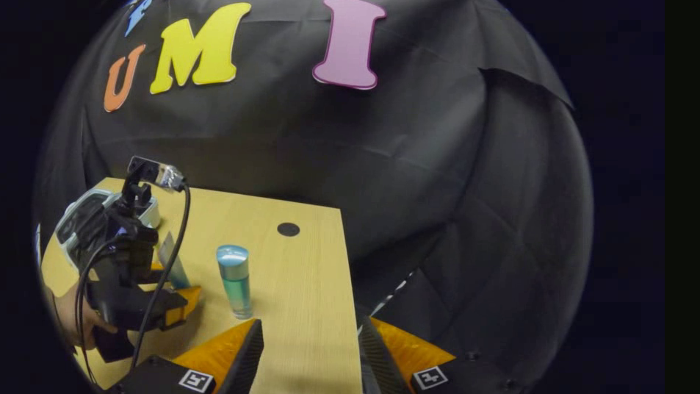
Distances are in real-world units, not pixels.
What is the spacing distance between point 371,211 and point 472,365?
0.751m

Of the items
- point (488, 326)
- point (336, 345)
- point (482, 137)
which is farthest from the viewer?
point (482, 137)

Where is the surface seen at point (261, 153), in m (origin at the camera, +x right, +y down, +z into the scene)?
(-0.255, -0.155, 0.675)

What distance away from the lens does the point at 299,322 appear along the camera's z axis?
34.7 centimetres

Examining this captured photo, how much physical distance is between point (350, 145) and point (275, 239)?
0.369 metres

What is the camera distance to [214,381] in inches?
2.02

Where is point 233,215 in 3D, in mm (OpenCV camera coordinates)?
(-308, 47, 593)

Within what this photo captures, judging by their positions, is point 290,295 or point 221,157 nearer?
point 290,295

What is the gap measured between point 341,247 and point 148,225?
477mm

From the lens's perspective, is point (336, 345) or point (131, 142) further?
point (131, 142)

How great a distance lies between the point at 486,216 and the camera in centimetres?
68.3

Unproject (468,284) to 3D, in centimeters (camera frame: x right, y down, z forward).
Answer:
(40.9, 29.9, 68.4)

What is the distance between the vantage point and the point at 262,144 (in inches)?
26.05

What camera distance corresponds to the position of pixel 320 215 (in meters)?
0.695

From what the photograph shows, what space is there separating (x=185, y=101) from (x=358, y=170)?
1.944 feet

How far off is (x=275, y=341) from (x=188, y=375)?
313 millimetres

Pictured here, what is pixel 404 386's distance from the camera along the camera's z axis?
62mm

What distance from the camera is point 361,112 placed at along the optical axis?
2.145 feet

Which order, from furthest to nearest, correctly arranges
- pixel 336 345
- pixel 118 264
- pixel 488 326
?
pixel 488 326, pixel 336 345, pixel 118 264

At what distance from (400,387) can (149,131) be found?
913mm

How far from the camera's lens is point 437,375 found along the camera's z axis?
61 mm

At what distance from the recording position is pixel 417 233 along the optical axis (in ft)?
2.880
